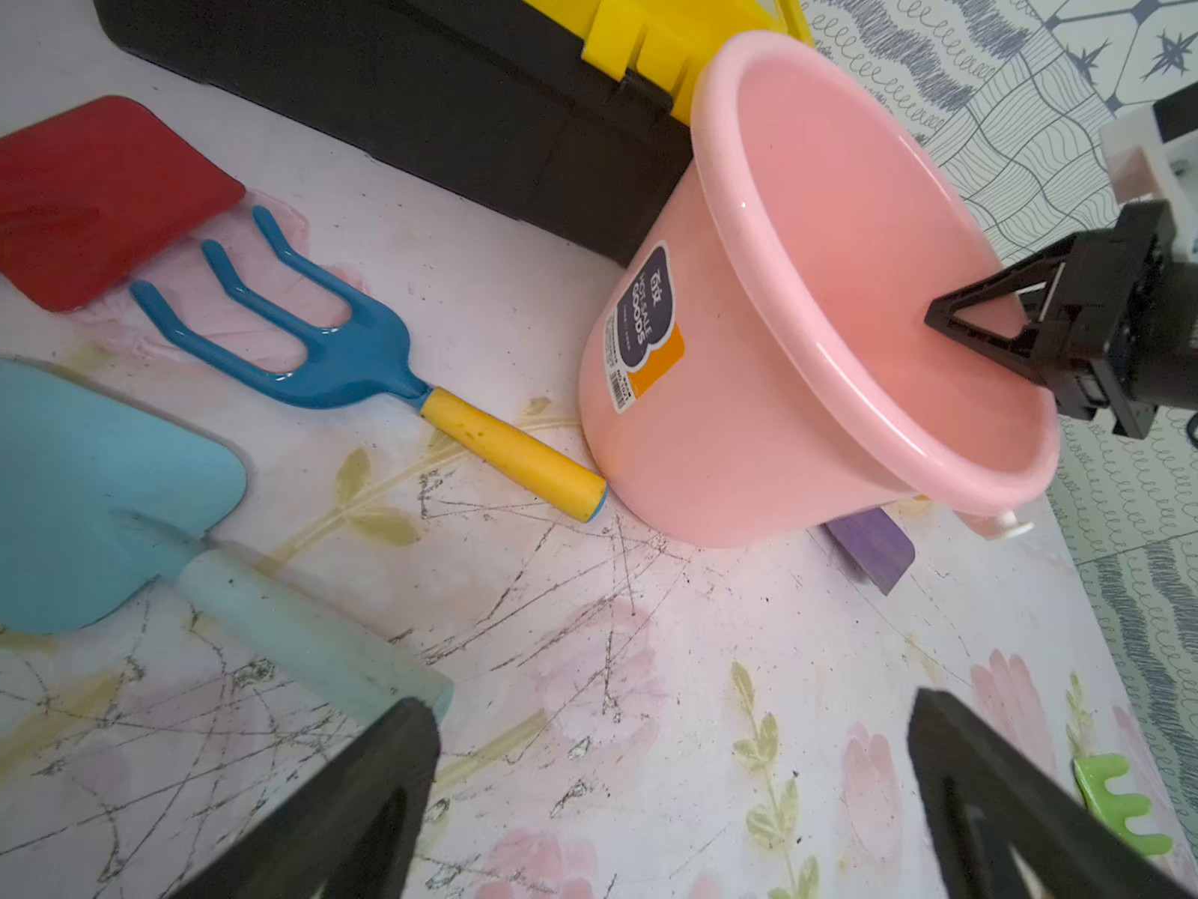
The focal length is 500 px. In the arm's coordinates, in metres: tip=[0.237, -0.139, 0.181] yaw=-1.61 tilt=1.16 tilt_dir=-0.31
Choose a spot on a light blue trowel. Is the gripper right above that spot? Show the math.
Light blue trowel: at (81, 498)
Going straight down, the gripper lands at: (464, 774)
Offset right in the picture ≈ -0.153 m
Offset up in the picture ≈ 0.074 m
Picture right, in the arm's axes = (cos(yaw), sin(yaw)) = (cos(-1.61), sin(-1.61)) = (-0.039, -0.999)
Picture up, in the arm's axes = (-sin(yaw), cos(yaw)) = (0.999, -0.039)
Move = offset right × picture right + offset up × picture up = -0.153 × (-0.039, -0.999) + 0.074 × (0.999, -0.039) = (0.080, 0.150) m
Target = tip + move = (0.237, -0.139) + (0.080, 0.150) = (0.317, 0.011) m
Length of the move = √(0.080² + 0.150²) = 0.170 m
Lined up (within 0.02 m)? 0.170 ≥ 0.02, so no
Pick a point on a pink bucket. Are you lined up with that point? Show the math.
Pink bucket: at (742, 437)
Going straight down, the gripper lands at: (464, 774)
Offset right in the picture ≈ 0.054 m
Offset up in the picture ≈ 0.104 m
Picture right, in the arm's axes = (cos(yaw), sin(yaw)) = (cos(-1.61), sin(-1.61)) = (-0.039, -0.999)
Picture up, in the arm's axes = (-sin(yaw), cos(yaw)) = (0.999, -0.039)
Move = offset right × picture right + offset up × picture up = 0.054 × (-0.039, -0.999) + 0.104 × (0.999, -0.039) = (0.102, -0.058) m
Target = tip + move = (0.237, -0.139) + (0.102, -0.058) = (0.339, -0.197) m
Length of the move = √(0.102² + (-0.058)²) = 0.117 m
Lined up (within 0.02 m)? 0.117 ≥ 0.02, so no
